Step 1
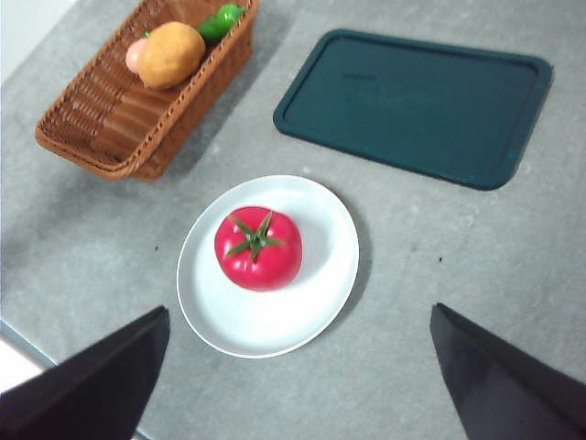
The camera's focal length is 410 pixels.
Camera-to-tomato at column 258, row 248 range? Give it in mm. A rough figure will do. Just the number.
357
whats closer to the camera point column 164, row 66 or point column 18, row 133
point column 164, row 66
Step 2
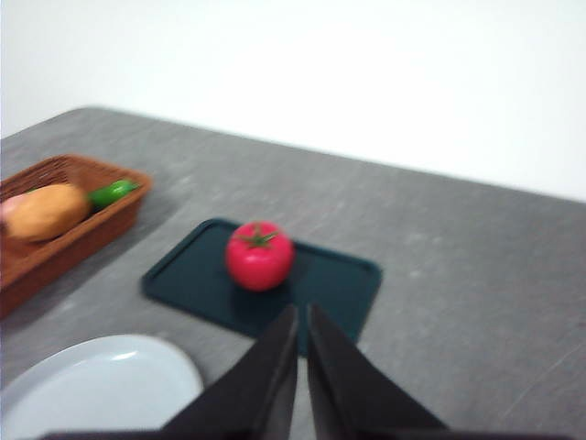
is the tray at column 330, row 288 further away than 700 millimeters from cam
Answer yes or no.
no
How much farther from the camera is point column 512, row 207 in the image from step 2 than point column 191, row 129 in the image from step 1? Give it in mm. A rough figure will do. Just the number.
133
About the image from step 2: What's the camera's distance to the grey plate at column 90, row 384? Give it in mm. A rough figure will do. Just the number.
388
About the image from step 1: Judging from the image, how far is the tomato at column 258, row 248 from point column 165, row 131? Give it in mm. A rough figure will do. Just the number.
190
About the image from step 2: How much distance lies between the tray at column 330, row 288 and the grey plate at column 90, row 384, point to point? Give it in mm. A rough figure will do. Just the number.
265
